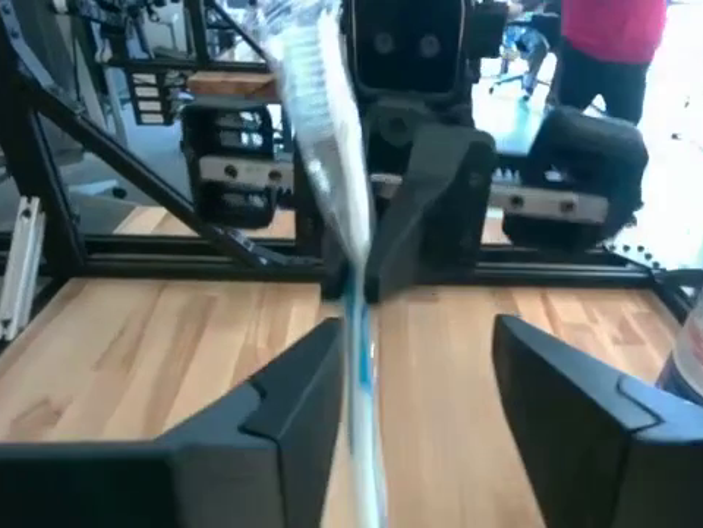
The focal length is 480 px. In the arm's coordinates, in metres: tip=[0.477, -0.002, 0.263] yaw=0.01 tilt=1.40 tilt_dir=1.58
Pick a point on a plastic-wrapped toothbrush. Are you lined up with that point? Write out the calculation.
Plastic-wrapped toothbrush: at (331, 101)
Spot straight below the gripper: below the image
Offset right in the image ≈ -0.024 m
Offset up in the image ≈ 0.038 m
Image right, in the arm's axes = (cos(yaw), sin(yaw)) = (cos(0.01), sin(0.01)) = (1.000, 0.010)
Image up, in the arm's axes = (-sin(yaw), cos(yaw)) = (-0.010, 1.000)
Move = offset right × image right + offset up × image up = -0.024 × (1.000, 0.010) + 0.038 × (-0.010, 1.000) = (-0.024, 0.038) m
New position = tip + move = (0.477, -0.002) + (-0.024, 0.038) = (0.453, 0.036) m
Distance to move = √((-0.024)² + 0.038²) = 0.045 m
Lined up (within 0.02 m)? 0.045 ≥ 0.02, so no
